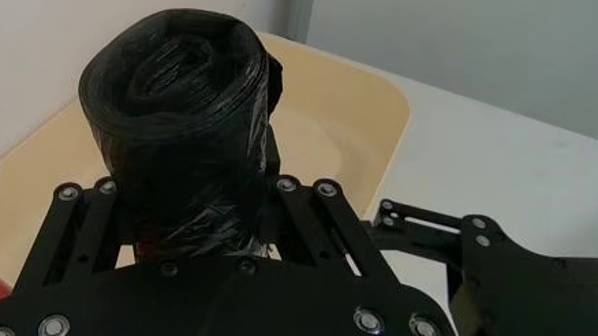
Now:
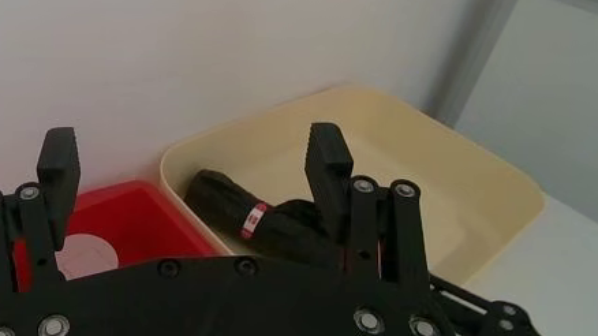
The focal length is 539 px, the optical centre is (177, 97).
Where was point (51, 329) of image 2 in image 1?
on the gripper
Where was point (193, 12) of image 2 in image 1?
out of view
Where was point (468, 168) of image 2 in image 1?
[330, 84]
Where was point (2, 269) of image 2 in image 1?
on the gripper
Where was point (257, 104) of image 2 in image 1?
[75, 85]
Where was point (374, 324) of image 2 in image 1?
on the gripper
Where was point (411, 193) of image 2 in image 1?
on the gripper
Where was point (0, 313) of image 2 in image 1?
on the gripper
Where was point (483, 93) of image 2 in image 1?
out of view
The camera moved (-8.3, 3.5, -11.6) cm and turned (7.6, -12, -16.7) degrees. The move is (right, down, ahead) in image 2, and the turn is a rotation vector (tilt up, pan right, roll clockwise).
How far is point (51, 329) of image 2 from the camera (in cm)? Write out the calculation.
Match in image 1: it moves with the camera, so can't triangulate
Depth by eye ≈ 10.8 cm
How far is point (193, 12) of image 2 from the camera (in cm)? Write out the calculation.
Match in image 1: out of view, so can't triangulate
Depth by eye ≈ 46.1 cm
